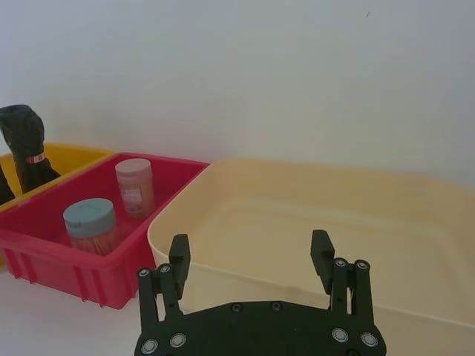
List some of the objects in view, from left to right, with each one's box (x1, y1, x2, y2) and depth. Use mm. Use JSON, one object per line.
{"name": "red plastic bin", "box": [0, 154, 208, 309], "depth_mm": 282}
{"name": "black plastic bag", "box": [0, 105, 59, 194], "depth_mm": 396}
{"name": "yellow plastic bin", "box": [0, 143, 112, 213], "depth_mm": 532}
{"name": "black plastic bag", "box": [0, 166, 15, 205], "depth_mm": 388}
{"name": "jar with blue lid", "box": [63, 198, 119, 256], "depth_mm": 293}
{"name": "jar with pink lid", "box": [115, 158, 155, 219], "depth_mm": 404}
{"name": "beige plastic bin", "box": [148, 159, 475, 356], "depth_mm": 430}

